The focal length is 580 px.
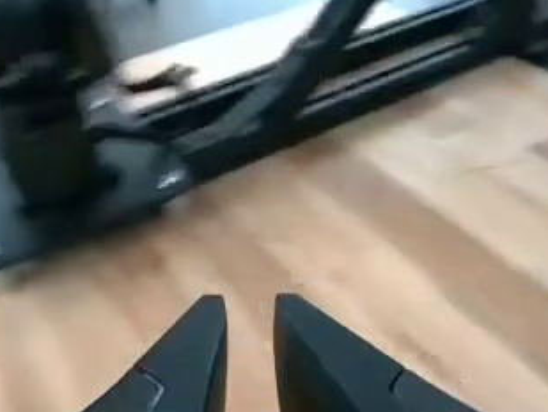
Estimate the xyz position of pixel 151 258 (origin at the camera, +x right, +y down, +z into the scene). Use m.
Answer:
(-0.067, 0.028, 0.305)

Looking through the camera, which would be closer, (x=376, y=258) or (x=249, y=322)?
(x=249, y=322)

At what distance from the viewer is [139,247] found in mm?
311

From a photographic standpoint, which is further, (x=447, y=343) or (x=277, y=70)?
(x=277, y=70)

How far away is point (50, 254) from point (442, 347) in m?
0.206

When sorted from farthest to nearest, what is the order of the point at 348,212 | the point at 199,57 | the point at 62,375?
1. the point at 199,57
2. the point at 348,212
3. the point at 62,375

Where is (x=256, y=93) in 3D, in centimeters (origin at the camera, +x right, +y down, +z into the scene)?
(-1.2, -7.0, 36.0)

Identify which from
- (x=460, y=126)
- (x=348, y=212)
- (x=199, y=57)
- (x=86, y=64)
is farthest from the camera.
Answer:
(x=199, y=57)

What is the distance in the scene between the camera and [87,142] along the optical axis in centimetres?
29.8

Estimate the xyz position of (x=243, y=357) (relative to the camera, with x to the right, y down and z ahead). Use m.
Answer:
(-0.014, 0.069, 0.258)

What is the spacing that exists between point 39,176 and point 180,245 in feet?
0.274

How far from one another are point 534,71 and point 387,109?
0.125 meters

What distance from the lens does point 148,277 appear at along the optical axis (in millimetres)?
295

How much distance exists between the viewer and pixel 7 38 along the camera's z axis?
234 millimetres

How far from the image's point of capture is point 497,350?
264 mm

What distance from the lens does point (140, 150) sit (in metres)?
0.338

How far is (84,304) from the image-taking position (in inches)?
11.03

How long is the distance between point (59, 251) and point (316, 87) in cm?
18.4

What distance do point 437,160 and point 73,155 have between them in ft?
0.724

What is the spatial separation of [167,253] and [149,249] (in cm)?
1.1

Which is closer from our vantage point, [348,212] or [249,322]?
[249,322]

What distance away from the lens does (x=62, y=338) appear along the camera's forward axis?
26.4 cm

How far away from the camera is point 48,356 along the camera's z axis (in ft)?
0.841
